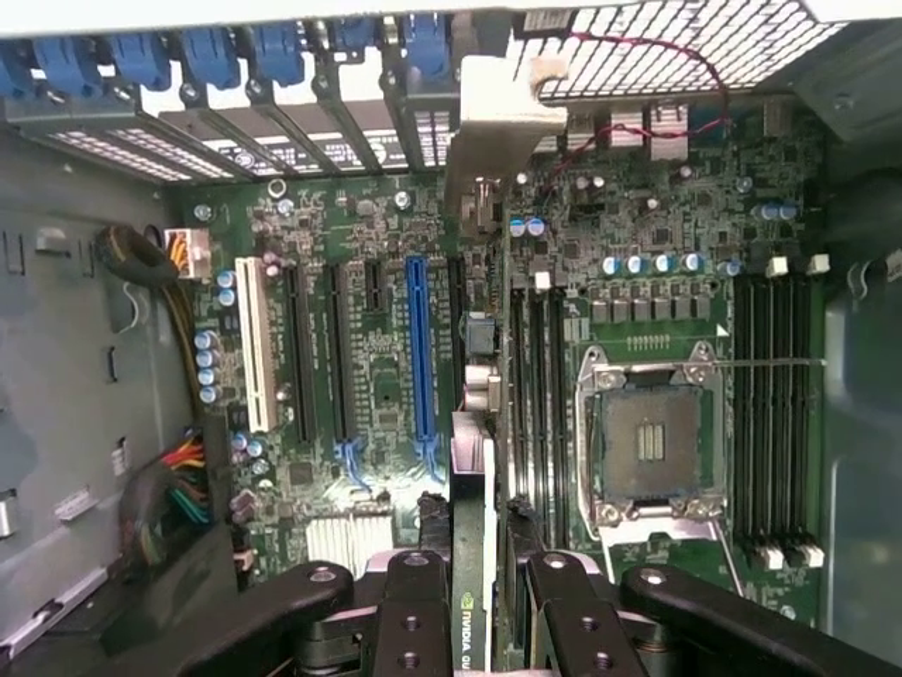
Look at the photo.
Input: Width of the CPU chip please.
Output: 4.9 cm.
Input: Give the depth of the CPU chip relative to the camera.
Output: 28.5 cm.
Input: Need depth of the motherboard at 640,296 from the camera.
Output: 27.9 cm.
